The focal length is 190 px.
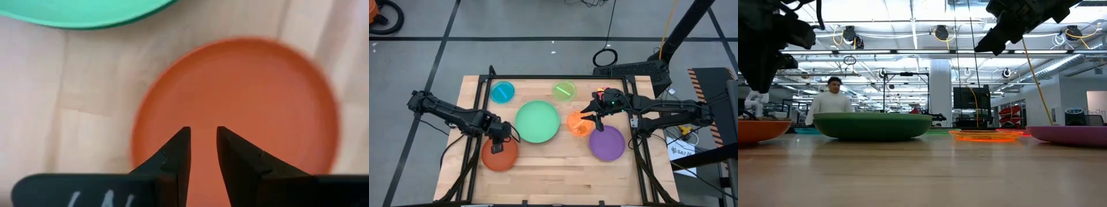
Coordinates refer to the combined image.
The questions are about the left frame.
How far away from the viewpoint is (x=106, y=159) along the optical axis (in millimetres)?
194

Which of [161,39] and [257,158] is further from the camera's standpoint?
[161,39]

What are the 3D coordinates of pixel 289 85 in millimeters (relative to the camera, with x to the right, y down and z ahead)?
(102, -20, 183)

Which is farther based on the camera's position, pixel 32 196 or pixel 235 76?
pixel 235 76

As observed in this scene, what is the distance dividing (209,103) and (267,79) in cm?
6.2

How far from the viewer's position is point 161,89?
174 millimetres

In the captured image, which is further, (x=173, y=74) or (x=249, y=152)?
(x=173, y=74)

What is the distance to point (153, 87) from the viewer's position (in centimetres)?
17.0

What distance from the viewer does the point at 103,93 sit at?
18.0 cm

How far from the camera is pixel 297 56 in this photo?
169 millimetres

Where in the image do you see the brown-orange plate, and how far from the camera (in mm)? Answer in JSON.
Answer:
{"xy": [242, 103], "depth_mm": 193}

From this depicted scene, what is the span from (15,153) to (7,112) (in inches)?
1.65

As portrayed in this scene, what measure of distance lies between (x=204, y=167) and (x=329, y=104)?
0.139 metres

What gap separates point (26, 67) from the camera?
169mm

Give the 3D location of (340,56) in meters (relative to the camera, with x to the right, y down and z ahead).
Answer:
(0.167, -0.053, 0.199)

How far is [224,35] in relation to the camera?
0.596 ft

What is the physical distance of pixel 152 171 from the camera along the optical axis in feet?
0.190
